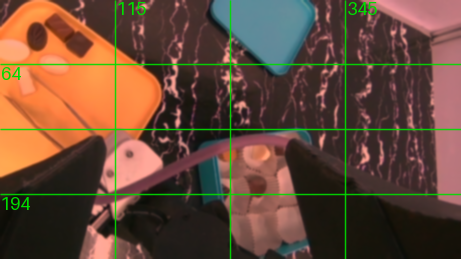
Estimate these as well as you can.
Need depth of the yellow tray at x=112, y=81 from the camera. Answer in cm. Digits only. 45.3
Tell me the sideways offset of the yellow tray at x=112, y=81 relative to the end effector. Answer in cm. left 12.3
